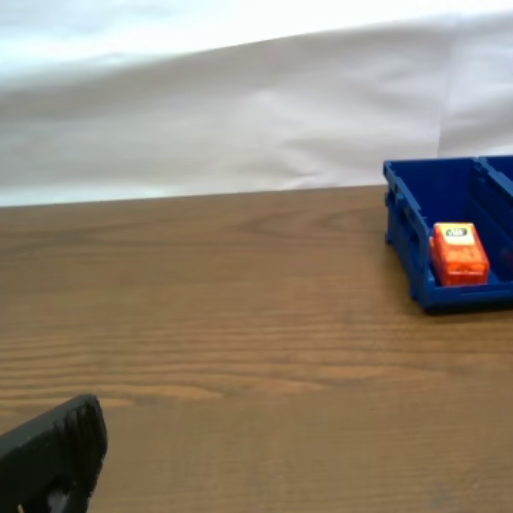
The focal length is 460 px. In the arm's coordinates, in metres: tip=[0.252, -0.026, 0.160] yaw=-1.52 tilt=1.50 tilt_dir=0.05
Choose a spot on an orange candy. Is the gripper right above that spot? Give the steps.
Orange candy: pixel (456, 252)
Where the gripper would land: below the picture
Error right in the picture ≈ 0.095 m
Error up in the picture ≈ 0.277 m
Picture right, in the arm's axes = (cos(yaw), sin(yaw)) = (cos(-1.52), sin(-1.52)) = (0.051, -0.999)
Picture up, in the arm's axes = (-sin(yaw), cos(yaw)) = (0.999, 0.051)
Move = error right × picture right + error up × picture up = 0.095 × (0.051, -0.999) + 0.277 × (0.999, 0.051) = (0.282, -0.081) m
Target = tip + move = (0.252, -0.026) + (0.282, -0.081) = (0.534, -0.107) m
Length of the move = √(0.282² + (-0.081)²) = 0.293 m
Lined up (within 0.02 m)? 0.293 ≥ 0.02, so no
